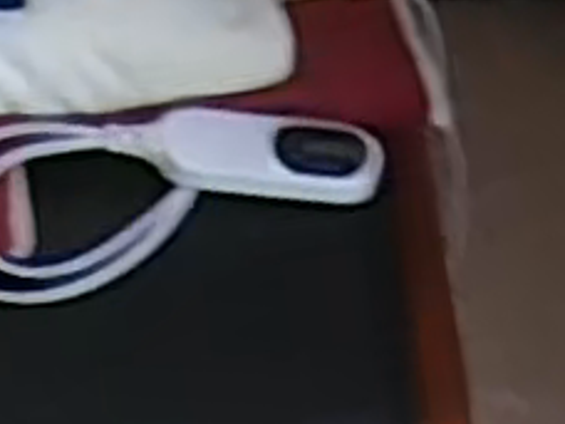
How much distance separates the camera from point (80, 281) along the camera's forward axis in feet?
2.67

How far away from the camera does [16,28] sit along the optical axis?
0.82m

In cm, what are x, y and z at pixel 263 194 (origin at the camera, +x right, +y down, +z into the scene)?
(-1.0, -0.9, 84.9)

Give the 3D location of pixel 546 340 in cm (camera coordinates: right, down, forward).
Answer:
(23.3, 11.4, 148.7)

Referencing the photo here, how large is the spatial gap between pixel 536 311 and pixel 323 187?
2.244 feet

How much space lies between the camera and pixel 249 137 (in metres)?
0.85

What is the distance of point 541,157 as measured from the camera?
1522 millimetres

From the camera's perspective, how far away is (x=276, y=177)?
2.781ft

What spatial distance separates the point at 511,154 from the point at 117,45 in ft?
2.48

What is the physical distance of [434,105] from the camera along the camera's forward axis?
35.17 inches

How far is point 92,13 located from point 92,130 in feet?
0.20

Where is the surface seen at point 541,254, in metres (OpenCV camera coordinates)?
(0.232, 0.038, 1.502)

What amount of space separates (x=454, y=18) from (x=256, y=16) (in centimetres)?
72.8

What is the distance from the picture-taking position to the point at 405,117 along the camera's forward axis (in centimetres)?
88.6

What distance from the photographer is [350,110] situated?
0.88 metres

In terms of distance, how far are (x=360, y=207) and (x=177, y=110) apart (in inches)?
4.23

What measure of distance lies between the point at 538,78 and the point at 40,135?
0.79 m

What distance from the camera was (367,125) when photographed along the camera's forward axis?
87.6 cm
